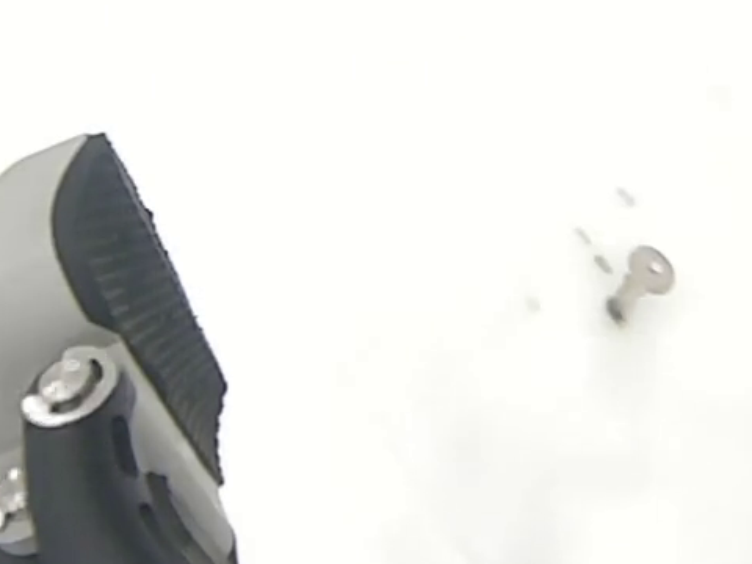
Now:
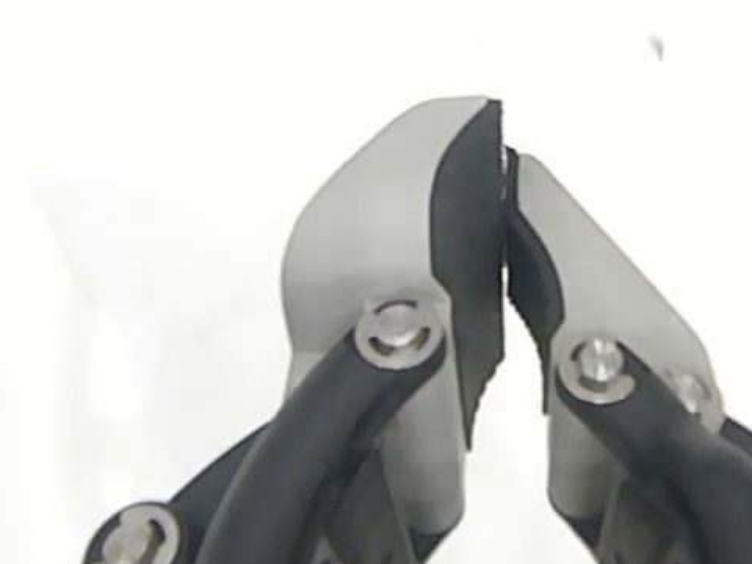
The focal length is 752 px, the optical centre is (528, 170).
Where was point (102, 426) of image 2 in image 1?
[316, 467]
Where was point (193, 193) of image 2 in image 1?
[357, 280]
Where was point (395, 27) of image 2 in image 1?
[489, 120]
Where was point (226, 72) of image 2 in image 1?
[368, 185]
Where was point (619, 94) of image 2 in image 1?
[690, 131]
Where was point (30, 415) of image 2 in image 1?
[267, 464]
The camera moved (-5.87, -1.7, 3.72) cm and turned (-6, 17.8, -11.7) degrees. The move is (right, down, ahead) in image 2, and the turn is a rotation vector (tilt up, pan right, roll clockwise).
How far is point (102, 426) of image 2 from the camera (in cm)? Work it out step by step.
Same point in image 1: (316, 467)
Lens distortion: too large to triangulate
Estimated depth: about 21.5 cm
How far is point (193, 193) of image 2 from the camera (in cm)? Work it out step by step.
Same point in image 1: (357, 280)
Lens distortion: small
Without the rotation = (357, 280) rotated by (6, -17.8, 11.7) degrees = (73, 142)
Disparity in x = 73 - 193 = -120 px
Pixels from centre = 73 - 528 = -455 px
Depth = (focal length * move right - pixels from centre * move ahead) / disparity = (752 * (-5.87) - (-455) * 3.72) / (-120) = (-4414.24 - (-1692.6)) / (-120) = -2721.64 / (-120) = 22.7 cm
